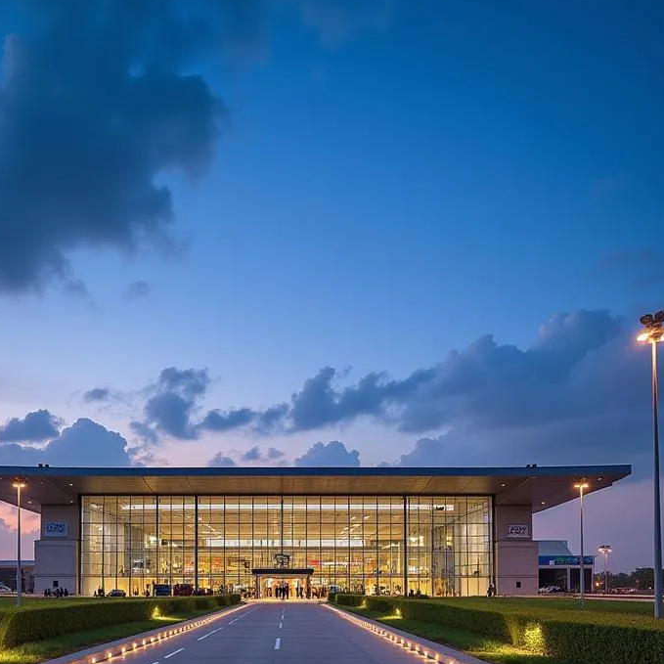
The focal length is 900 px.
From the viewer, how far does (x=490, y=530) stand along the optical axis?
256 ft

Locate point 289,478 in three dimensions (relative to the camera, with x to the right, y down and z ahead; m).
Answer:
(-3.37, 11.84, 71.09)

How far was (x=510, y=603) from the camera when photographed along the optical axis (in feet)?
137

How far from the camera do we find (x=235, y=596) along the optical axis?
7477cm

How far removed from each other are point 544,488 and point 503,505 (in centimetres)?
657

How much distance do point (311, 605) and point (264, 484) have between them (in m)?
10.7

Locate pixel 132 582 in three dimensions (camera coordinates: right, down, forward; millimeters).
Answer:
(-17681, 22298, 77449)

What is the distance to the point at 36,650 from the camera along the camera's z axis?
22.0m

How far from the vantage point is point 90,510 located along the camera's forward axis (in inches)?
3067

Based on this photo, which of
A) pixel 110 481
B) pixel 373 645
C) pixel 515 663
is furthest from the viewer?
pixel 110 481

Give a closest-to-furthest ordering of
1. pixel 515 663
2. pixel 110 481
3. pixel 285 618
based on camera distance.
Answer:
pixel 515 663 → pixel 285 618 → pixel 110 481

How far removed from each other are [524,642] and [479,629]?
6200 mm

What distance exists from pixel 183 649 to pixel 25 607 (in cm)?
516

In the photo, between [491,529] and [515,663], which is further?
[491,529]

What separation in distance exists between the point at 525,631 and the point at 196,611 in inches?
1332

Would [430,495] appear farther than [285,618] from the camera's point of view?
Yes

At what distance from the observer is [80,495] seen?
76.5 m

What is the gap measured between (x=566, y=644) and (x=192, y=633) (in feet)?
61.7

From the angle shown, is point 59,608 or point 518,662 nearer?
point 518,662

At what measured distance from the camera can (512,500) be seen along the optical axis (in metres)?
79.0

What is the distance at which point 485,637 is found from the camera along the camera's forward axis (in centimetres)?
2821

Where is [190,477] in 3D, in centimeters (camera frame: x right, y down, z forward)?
(-1144, 1185, 7121)

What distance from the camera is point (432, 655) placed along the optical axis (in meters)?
23.7
